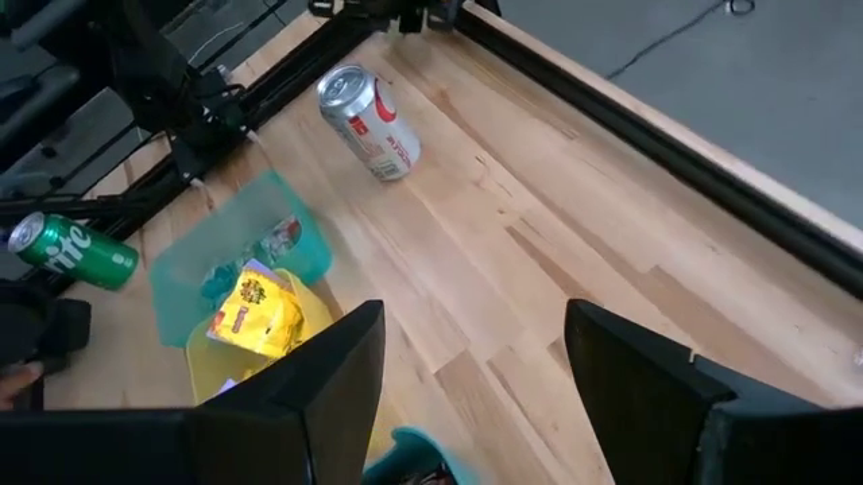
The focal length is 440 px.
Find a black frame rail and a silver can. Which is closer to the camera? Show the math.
Black frame rail: at (816, 248), depth ≈ 30.9 cm
Silver can: at (355, 100), depth ≈ 40.5 cm
Compare the depths: 30.9 < 40.5
Answer: black frame rail
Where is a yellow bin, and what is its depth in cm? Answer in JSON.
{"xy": [220, 361], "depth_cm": 42.9}
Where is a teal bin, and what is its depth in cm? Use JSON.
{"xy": [262, 228], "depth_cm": 52.4}
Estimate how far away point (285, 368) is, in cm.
6.9
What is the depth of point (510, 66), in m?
0.51
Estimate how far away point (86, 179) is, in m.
2.71
